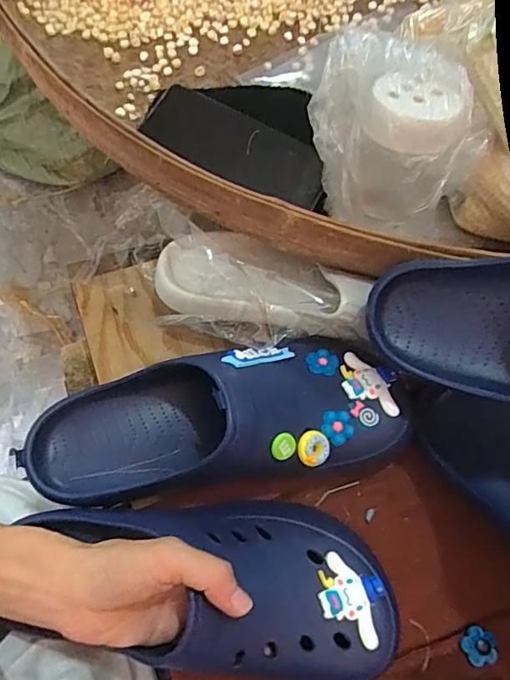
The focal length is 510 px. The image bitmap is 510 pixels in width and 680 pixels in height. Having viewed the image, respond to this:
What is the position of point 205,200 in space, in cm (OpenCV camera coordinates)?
(-4.0, -11.1, 40.8)

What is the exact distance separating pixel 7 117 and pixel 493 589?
4.346ft

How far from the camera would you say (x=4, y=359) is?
3.820ft

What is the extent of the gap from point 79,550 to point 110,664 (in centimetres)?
22.2

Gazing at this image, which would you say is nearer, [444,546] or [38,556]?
[38,556]

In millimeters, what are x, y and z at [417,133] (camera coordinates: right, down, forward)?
(108, -137, 340)

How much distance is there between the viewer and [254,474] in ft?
1.35

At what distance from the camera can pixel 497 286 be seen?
1.146 ft

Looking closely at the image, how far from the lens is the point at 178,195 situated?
422 millimetres

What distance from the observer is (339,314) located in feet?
1.26

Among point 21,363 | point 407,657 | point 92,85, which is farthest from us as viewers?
point 21,363

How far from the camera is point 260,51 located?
0.56 metres

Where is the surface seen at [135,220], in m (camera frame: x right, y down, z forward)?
(-0.124, -0.125, 0.534)

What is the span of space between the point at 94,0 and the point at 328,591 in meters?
0.64

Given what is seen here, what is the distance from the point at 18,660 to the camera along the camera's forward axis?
1.160 ft

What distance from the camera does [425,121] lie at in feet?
1.10

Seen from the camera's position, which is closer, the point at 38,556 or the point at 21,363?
the point at 38,556

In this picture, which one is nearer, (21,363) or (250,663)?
(250,663)

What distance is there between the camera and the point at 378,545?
1.340ft

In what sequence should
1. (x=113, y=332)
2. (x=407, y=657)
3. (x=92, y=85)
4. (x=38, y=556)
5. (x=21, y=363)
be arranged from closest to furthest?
(x=38, y=556)
(x=407, y=657)
(x=113, y=332)
(x=92, y=85)
(x=21, y=363)

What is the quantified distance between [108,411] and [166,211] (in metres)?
0.22

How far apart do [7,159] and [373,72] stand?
124.4 centimetres

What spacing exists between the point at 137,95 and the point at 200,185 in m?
0.21
